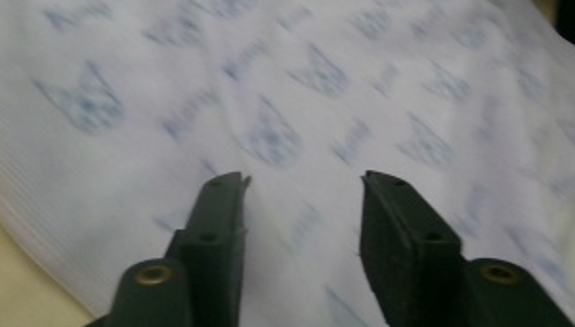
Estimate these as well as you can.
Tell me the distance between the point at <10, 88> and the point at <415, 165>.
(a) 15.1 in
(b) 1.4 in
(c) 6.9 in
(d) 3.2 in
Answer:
(c) 6.9 in
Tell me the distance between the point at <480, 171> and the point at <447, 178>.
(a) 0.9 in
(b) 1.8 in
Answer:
(a) 0.9 in
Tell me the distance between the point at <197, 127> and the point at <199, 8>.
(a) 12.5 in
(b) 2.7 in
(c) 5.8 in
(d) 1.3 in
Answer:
(b) 2.7 in
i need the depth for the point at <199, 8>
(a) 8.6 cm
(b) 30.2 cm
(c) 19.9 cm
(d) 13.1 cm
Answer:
(c) 19.9 cm
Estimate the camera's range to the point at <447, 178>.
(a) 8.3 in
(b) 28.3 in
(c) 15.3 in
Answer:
(a) 8.3 in
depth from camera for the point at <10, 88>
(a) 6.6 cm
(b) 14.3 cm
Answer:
(b) 14.3 cm
